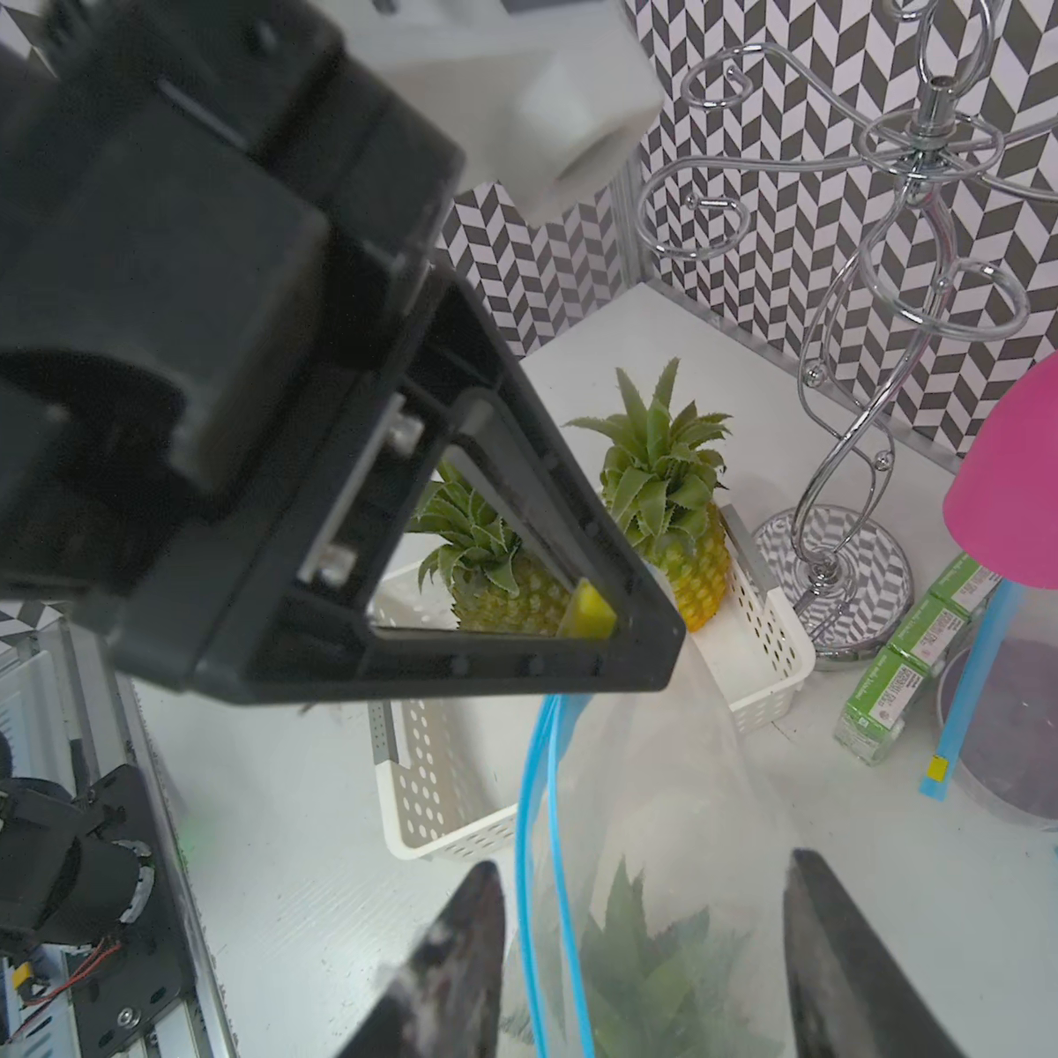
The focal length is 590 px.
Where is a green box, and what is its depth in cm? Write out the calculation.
Position in the image: (933, 626)
Edges: (910, 662), (946, 605)
Span in pixels = sqrt((946 - 910)^2 + (662 - 605)^2) = 67 px
Physical span: about 4.9 cm
Distance = focal length * physical span / span in pixels = 590 * 4.9 / 67 = 43.1 cm
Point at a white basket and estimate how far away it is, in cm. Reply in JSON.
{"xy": [439, 809], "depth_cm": 42.3}
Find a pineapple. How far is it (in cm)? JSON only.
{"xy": [657, 472], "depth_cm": 37.5}
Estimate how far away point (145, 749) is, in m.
0.512
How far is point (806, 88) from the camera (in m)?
0.486
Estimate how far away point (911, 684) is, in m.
0.390
